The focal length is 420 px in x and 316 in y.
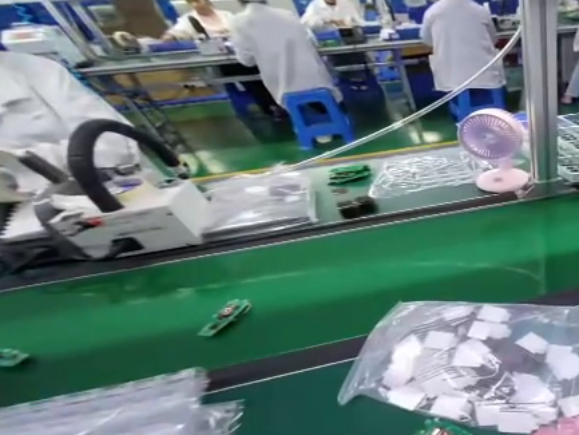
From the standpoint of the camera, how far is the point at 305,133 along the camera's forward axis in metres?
3.73

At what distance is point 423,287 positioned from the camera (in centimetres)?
101.9

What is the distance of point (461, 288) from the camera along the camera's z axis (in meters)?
0.98

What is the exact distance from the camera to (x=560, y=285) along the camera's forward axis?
2.829ft

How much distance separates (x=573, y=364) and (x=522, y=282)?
23.13 inches

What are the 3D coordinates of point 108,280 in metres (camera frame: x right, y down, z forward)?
(-0.261, 0.142, 0.924)

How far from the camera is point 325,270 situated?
3.337 feet

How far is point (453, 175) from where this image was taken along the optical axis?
0.90m

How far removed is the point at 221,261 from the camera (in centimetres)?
103.8

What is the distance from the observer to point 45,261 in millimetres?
1004

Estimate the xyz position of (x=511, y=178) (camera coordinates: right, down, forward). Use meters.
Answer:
(0.381, -0.111, 0.752)

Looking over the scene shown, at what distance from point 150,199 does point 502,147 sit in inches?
23.00

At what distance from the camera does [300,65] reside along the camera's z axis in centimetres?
351.7

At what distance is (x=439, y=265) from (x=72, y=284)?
604 mm

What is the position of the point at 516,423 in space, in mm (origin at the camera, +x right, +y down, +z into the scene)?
(183, 255, 336)
